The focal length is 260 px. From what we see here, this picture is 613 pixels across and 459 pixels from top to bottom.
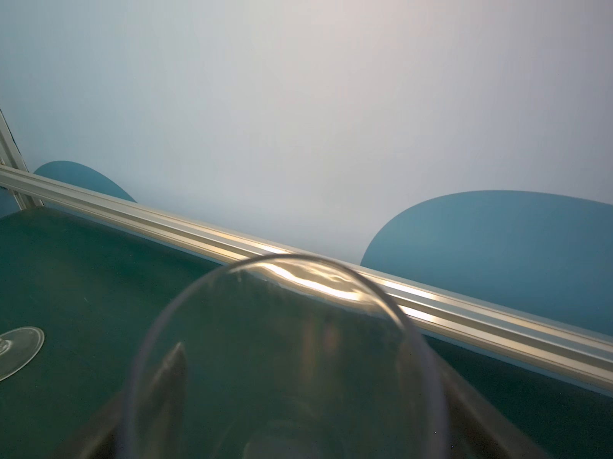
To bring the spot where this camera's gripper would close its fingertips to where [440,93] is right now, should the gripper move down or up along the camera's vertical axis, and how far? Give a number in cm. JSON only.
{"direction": "up", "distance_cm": 15.7}

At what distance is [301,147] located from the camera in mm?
297

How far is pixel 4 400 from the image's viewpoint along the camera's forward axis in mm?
246

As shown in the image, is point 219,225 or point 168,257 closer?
point 219,225

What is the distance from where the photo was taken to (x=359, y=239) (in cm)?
32.8

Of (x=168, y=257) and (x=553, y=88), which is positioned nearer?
(x=553, y=88)

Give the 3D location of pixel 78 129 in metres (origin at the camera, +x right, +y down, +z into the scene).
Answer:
(-0.405, -0.166, 0.417)

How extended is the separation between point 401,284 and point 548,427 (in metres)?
0.164

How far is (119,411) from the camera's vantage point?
0.065 meters

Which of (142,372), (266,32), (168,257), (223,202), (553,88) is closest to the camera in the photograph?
(142,372)

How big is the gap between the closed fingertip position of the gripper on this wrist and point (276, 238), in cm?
28.0

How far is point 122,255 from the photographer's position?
0.429 meters

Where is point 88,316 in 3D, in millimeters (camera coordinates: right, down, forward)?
(-288, 106, 328)

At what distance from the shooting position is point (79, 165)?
46.3 centimetres

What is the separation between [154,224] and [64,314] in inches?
6.03

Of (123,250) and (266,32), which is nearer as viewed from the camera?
(266,32)

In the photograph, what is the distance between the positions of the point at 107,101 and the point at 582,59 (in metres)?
0.543

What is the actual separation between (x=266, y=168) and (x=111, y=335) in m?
0.272

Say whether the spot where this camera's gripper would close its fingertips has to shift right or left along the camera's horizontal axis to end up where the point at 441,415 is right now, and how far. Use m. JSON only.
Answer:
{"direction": "right", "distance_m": 0.048}

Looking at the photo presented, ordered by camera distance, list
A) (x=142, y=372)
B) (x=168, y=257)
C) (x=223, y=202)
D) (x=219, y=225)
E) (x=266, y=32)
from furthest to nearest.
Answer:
(x=168, y=257) > (x=219, y=225) > (x=223, y=202) > (x=266, y=32) > (x=142, y=372)

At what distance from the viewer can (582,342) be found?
0.265 metres

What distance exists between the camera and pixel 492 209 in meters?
0.263

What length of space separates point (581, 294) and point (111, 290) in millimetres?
558

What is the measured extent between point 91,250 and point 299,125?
1.406ft

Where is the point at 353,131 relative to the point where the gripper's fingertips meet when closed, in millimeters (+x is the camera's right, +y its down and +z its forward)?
(57, -141, 172)

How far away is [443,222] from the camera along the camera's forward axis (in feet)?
0.932

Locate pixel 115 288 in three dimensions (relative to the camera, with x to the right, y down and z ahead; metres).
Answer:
(-0.283, 0.081, 0.368)
